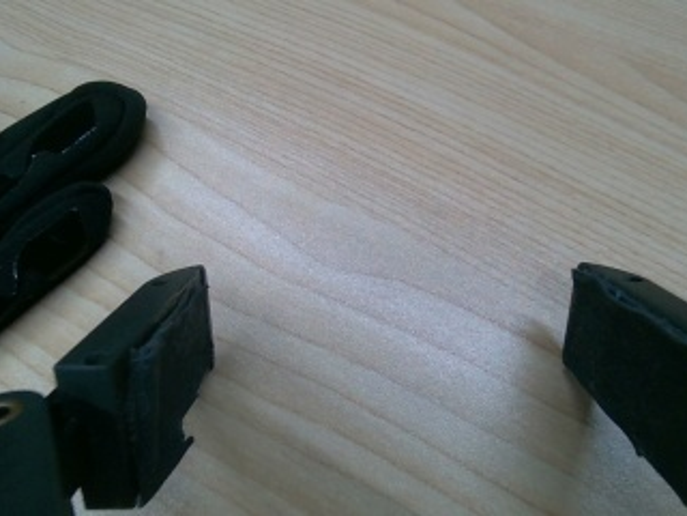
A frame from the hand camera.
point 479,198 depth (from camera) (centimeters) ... 12.4
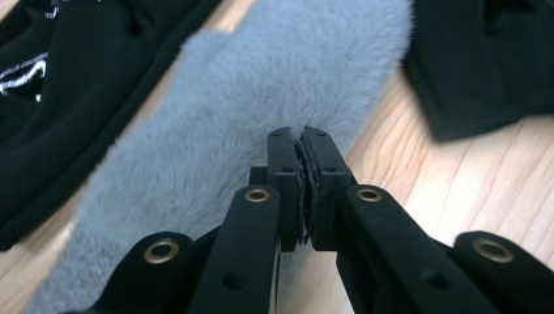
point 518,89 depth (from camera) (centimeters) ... 13.1
